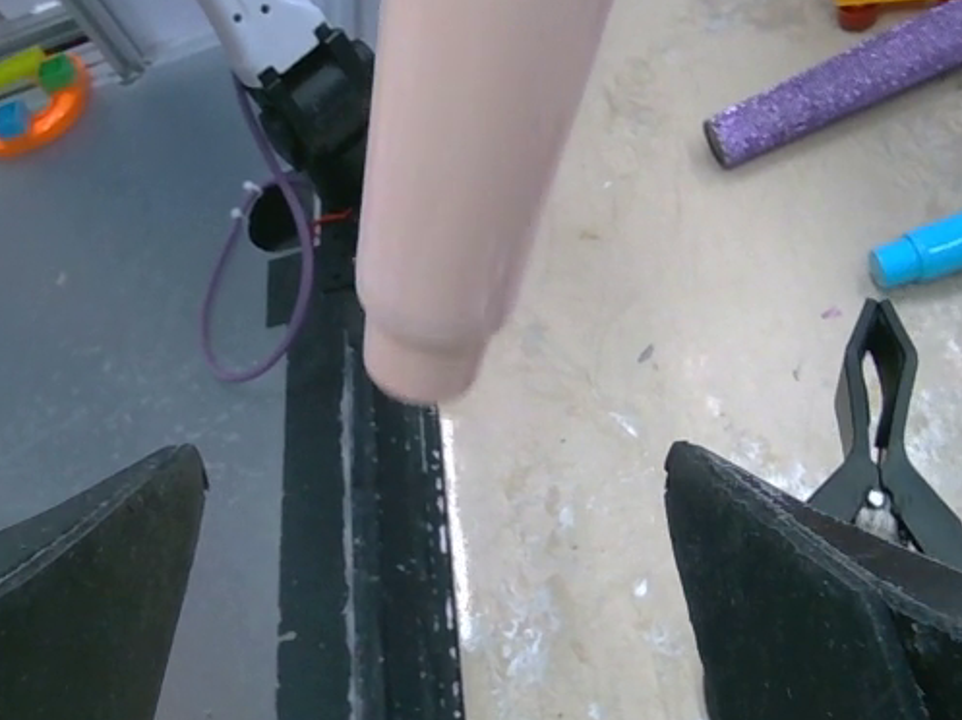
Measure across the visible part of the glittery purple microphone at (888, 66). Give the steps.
True size ~ 4.1 cm
Edges: (874, 37), (901, 92)
Size in the image = sqrt((901 - 874)**2 + (92 - 37)**2) = 61 px
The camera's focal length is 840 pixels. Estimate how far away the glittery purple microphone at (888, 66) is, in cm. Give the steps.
Depth = focal length * true size / size in the image = 840 * 4.1 / 61 = 56.5 cm
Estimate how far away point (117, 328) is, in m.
0.697
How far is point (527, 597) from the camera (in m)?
0.488
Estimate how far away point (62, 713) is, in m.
0.098
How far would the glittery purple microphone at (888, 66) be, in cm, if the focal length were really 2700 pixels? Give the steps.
Depth = focal length * true size / size in the image = 2700 * 4.1 / 61 = 181.5 cm
